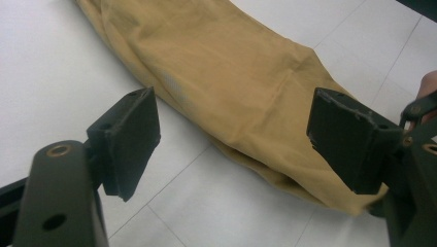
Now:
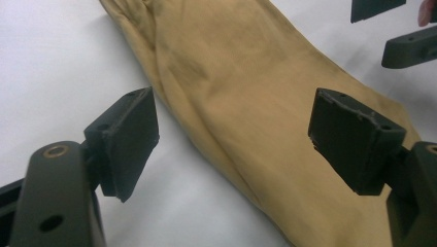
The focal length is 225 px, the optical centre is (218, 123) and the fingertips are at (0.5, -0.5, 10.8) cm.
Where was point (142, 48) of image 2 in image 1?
[92, 12]
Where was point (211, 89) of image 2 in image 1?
[143, 33]
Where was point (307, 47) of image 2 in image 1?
[236, 12]
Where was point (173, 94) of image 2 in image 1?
[115, 40]
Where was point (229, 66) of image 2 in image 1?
[159, 19]
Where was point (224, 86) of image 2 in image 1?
[155, 33]
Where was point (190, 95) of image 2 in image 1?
[127, 38]
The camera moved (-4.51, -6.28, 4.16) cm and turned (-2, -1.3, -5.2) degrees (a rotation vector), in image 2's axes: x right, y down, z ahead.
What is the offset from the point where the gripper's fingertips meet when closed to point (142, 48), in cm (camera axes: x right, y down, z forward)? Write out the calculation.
Match in image 1: (92, 12)
Lens distortion: small
Corrected for the turn = (92, 12) rotated by (2, 1.3, 5.2) degrees = (107, -7)
Disparity in y = -7 - 48 = -55 px
Pixels from centre = -7 - 123 = -130 px
Depth = (focal length * move down - pixels from centre * move ahead) / disparity = (225 * (-6.28) - (-130) * 4.16) / (-55) = (-1413 - (-540.8)) / (-55) = -872.2 / (-55) = 15.9 cm
Right of the camera = (x - centre x) * depth / focal length = (142 - 218) * 15.9 / 225 = -5.4 cm
Down from the camera = (y - centre y) * depth / focal length = (48 - 123) * 15.9 / 225 = -5.3 cm
From the fingertips = (right, down, depth) - fingertips = (-5.4, -5.3, 15.9) - (0.5, -0.5, 10.8) = (-5.9, -4.8, 5.1) cm
Between the fingers? no
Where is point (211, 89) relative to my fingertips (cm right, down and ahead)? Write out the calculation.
Match in image 1: (143, 33)
Lens distortion: small
Corrected for the turn = (143, 33) rotated by (2, 1.3, 5.2) degrees = (156, 18)
Disparity in y = 18 - 89 = -71 px
Pixels from centre = 18 - 123 = -105 px
Depth = (focal length * move down - pixels from centre * move ahead) / disparity = (225 * (-6.28) - (-105) * 4.16) / (-71) = (-1413 - (-436.8)) / (-71) = -976.2 / (-71) = 13.7 cm
Right of the camera = (x - centre x) * depth / focal length = (211 - 218) * 13.7 / 225 = -0.4 cm
Down from the camera = (y - centre y) * depth / focal length = (89 - 123) * 13.7 / 225 = -2.1 cm
From the fingertips = (right, down, depth) - fingertips = (-0.4, -2.1, 13.7) - (0.5, -0.5, 10.8) = (-0.9, -1.6, 2.9) cm
Between the fingers? no
